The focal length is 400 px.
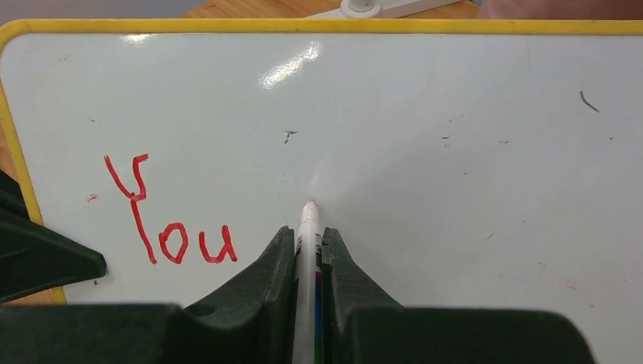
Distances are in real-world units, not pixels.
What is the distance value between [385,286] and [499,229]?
2.54 inches

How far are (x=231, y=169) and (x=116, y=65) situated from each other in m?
0.07

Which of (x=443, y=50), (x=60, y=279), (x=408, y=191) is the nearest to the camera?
(x=443, y=50)

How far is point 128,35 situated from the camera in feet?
0.57

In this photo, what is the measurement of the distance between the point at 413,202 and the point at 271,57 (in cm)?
9.4

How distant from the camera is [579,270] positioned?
200 millimetres

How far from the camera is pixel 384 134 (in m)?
0.18

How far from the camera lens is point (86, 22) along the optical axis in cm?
17.3

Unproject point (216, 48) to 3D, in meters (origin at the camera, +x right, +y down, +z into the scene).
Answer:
(-0.046, -0.059, 0.174)

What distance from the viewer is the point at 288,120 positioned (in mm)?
183

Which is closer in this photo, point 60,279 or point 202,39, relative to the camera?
point 202,39

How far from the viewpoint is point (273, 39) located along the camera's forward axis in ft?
0.56

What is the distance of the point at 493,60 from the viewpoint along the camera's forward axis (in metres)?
0.17

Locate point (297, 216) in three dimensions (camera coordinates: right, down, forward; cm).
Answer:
(-1.2, 1.7, 19.9)

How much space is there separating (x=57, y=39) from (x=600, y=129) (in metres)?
0.25

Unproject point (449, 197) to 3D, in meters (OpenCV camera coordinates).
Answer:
(0.062, 0.007, 0.190)

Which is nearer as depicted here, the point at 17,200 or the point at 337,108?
the point at 337,108

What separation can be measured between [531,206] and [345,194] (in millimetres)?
90

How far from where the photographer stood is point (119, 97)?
183mm

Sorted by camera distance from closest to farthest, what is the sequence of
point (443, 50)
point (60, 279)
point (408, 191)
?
point (443, 50)
point (408, 191)
point (60, 279)

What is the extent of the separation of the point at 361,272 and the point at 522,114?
12.2 cm

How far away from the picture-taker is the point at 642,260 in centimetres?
19.7

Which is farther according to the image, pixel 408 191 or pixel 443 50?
pixel 408 191
